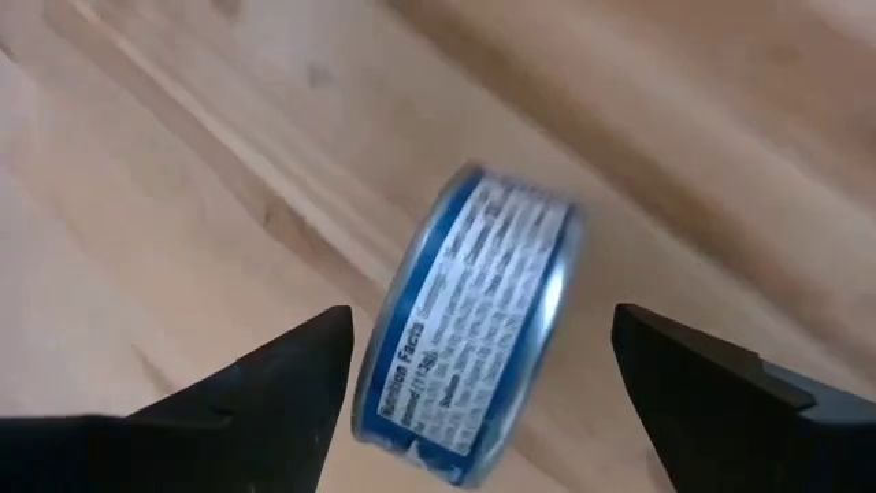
grip width for the tin: 0.04 m
length estimate for the tin: 0.07 m
